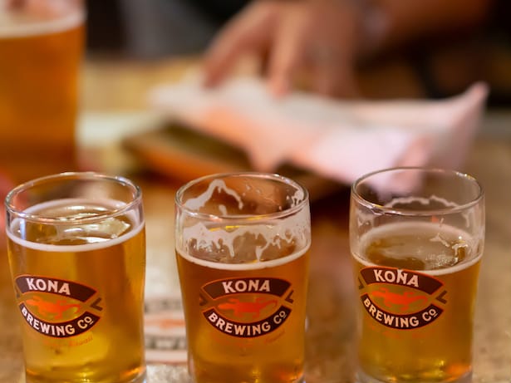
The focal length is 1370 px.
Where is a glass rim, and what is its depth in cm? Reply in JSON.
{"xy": [73, 178], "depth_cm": 59.8}
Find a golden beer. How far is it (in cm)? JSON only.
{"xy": [243, 301], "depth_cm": 55.5}
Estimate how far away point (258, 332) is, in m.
0.561
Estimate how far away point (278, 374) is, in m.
0.574
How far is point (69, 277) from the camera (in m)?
0.555
